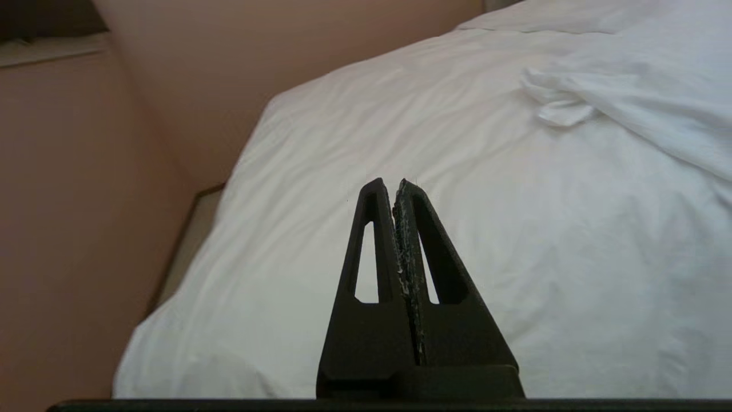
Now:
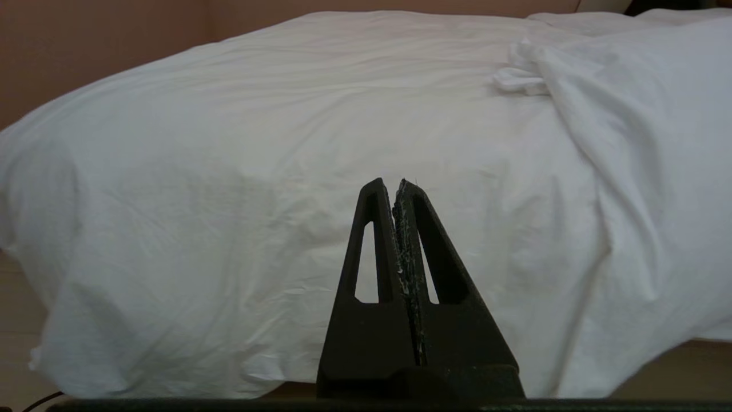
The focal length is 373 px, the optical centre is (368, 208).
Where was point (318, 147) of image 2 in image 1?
[470, 254]
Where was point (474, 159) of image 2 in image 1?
[605, 206]
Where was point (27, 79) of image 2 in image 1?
[49, 283]
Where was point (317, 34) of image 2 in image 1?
[321, 127]
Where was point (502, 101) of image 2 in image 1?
[572, 139]
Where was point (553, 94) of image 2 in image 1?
[611, 116]
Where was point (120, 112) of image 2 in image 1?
[264, 299]
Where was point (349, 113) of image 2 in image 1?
[466, 208]
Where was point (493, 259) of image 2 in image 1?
[661, 282]
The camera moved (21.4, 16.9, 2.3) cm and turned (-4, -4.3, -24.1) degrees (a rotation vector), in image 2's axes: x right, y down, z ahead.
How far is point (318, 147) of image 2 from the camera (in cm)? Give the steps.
In image 1: (470, 254)
Lens distortion: small
Without the rotation = (470, 254) rotated by (4, 4.3, 24.1) degrees = (476, 273)
Parallax in x = 476 − 318 = 158 px
Pixels from centre = 476 − 368 = 108 px
Depth = (focal length × move right − pixels from centre × move ahead) / parallax = (373 × 21.4 − 108 × 2.3) / 158 = (7982.2 − 248.4) / 158 = 7733.8 / 158 = 48.9 cm
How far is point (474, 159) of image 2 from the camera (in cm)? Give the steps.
In image 1: (605, 206)
Lens distortion: small
Without the rotation = (605, 206) rotated by (4, 4.3, 24.1) degrees = (628, 287)
Parallax in x = 628 − 474 = 154 px
Pixels from centre = 628 − 368 = 260 px
Depth = (focal length × move right − pixels from centre × move ahead) / parallax = (373 × 21.4 − 260 × 2.3) / 154 = (7982.2 − 598) / 154 = 7384.2 / 154 = 47.9 cm
